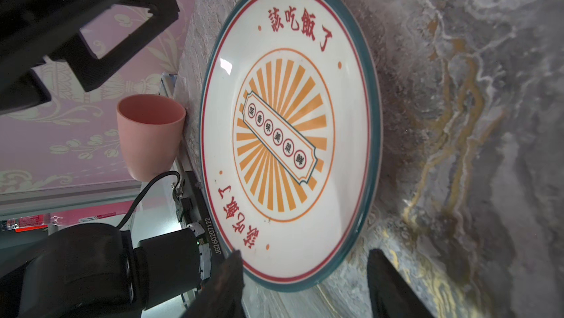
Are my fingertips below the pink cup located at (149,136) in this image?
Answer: yes
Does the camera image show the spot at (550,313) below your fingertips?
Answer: yes
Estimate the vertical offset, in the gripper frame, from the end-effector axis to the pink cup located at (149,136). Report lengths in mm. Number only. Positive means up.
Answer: -44
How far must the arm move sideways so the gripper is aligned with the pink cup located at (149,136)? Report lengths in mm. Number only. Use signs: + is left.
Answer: 194
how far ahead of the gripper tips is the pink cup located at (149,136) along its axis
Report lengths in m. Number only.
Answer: 0.194
